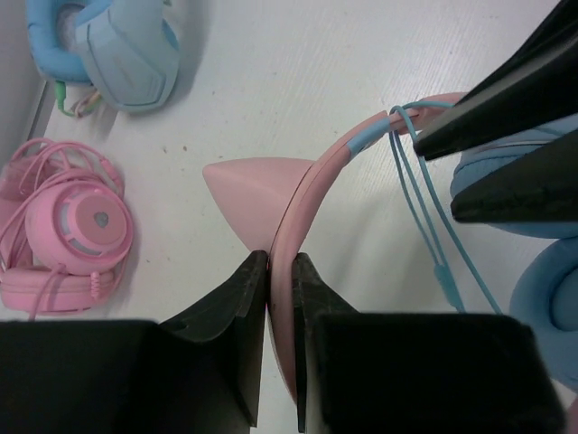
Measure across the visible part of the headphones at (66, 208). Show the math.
Actual span ≈ 18.2 cm
Endpoints: (66, 142), (66, 313)
Apparent span = 313 - 142 = 171 px
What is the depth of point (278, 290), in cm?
13.1
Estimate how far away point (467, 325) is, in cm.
3.4
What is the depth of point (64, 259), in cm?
33.4
